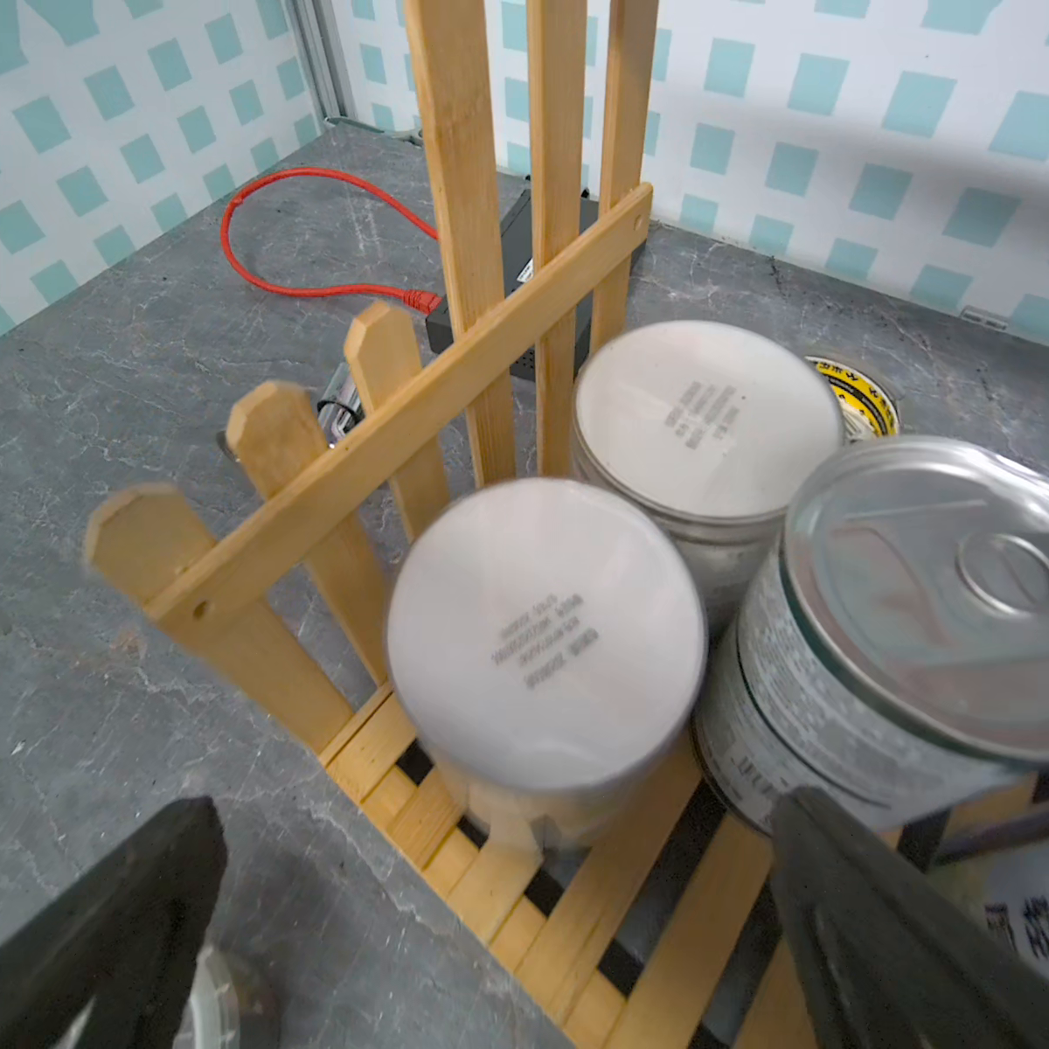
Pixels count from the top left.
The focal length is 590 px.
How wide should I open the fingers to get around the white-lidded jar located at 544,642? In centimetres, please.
8.4 centimetres

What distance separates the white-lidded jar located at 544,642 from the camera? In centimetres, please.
15.3 centimetres

